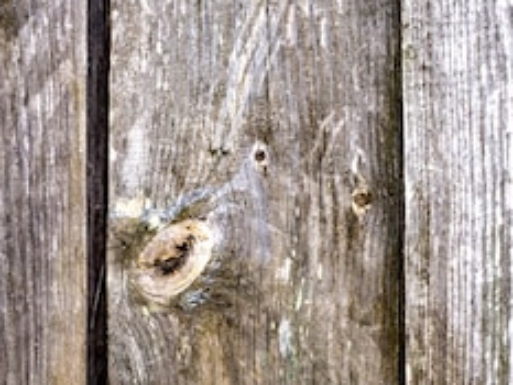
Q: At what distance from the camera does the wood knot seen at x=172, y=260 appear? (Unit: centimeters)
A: It's roughly 54.0 centimeters from the lens.
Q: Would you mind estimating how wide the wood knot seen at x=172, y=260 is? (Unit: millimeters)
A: 21 millimeters wide.
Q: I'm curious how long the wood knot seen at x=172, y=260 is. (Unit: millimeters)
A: Looks like 33 millimeters.
